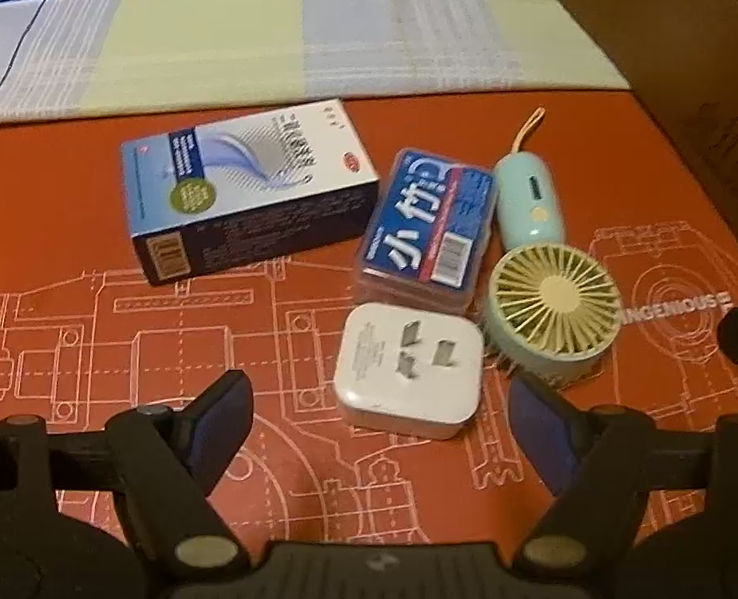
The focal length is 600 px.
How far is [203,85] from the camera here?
347 mm

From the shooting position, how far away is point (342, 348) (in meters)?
0.241

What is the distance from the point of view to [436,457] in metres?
0.247

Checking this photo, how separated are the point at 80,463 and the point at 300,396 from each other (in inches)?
6.66

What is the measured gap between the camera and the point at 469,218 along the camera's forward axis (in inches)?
10.82

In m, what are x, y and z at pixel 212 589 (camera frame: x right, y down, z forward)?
(-0.017, 0.032, 0.057)

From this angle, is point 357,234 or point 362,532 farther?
point 357,234

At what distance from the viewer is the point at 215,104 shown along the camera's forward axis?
34.0cm

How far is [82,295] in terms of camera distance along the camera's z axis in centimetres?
27.2

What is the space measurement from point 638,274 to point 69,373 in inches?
11.61

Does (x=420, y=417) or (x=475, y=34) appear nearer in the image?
(x=420, y=417)

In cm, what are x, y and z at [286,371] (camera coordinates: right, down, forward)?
(-3.7, 3.2, 26.2)

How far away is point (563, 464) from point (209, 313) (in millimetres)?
202

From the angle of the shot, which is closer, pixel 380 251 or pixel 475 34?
pixel 380 251

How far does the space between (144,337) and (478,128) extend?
0.227m

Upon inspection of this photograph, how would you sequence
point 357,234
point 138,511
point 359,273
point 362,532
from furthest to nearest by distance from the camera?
point 357,234 > point 359,273 > point 362,532 > point 138,511

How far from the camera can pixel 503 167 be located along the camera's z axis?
0.302 m

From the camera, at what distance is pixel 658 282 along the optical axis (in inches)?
11.81

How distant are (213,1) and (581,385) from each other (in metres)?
0.362

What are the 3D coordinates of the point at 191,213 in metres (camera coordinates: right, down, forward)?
(-0.079, -0.037, 0.253)

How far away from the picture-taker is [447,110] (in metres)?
0.355

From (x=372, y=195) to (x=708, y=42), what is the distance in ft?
0.746

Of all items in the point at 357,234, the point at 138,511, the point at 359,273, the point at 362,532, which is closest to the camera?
the point at 138,511
